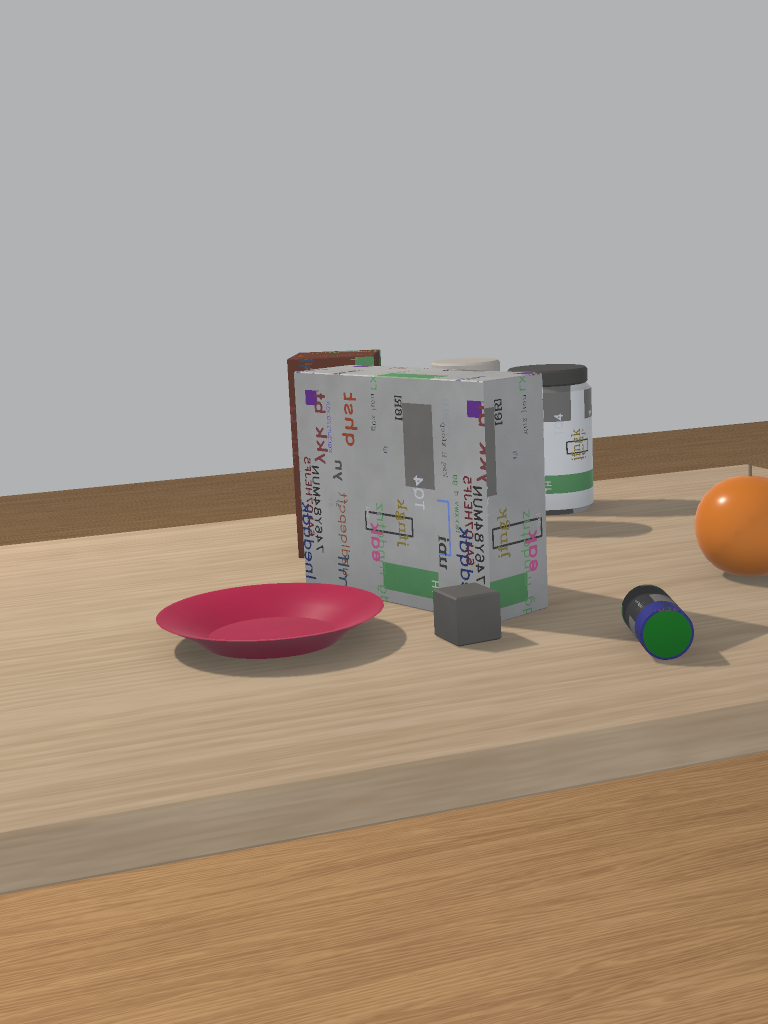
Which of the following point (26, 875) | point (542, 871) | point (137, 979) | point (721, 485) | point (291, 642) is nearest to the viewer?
point (26, 875)

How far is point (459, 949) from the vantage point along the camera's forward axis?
1761 mm

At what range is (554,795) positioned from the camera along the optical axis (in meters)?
2.235

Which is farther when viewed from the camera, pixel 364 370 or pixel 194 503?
pixel 194 503

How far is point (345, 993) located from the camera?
167.0 cm

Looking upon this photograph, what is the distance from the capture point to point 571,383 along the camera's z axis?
4.276ft

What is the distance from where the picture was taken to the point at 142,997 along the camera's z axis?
1.682 meters

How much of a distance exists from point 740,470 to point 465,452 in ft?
2.189

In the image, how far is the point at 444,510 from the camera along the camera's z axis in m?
0.968

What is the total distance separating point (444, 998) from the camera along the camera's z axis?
5.408ft

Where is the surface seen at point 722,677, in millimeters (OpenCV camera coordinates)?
(198, 97, 818)

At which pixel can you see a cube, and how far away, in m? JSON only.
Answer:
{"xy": [467, 614], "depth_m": 0.903}

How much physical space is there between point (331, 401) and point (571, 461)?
13.75 inches

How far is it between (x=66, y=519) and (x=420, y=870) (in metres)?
3.115

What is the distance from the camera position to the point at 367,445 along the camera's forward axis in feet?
3.335

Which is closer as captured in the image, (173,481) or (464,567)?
(464,567)

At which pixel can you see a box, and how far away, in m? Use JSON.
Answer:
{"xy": [424, 482], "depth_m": 0.978}

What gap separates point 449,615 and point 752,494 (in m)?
0.265

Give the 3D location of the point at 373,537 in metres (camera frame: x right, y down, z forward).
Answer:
(-0.008, 0.019, 1.028)
